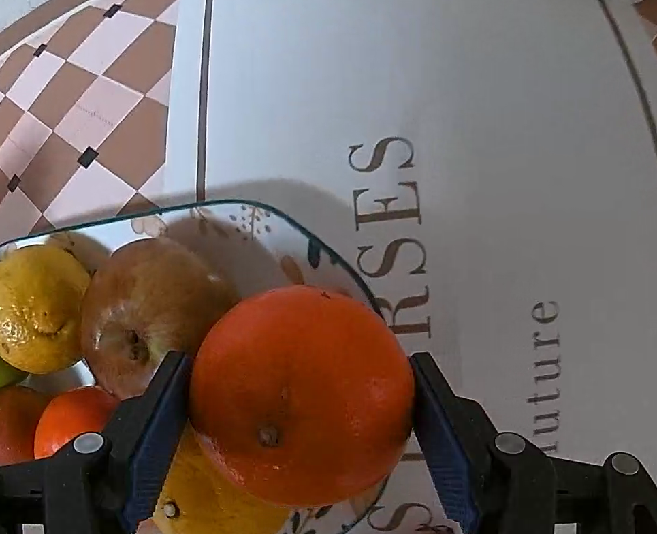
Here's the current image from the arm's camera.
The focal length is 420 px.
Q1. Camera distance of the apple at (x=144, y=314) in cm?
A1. Somewhere near 12.6 centimetres.

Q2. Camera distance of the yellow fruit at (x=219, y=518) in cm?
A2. Somewhere near 11.9 centimetres.

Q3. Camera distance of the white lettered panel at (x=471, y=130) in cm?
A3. Somewhere near 17.1 centimetres.

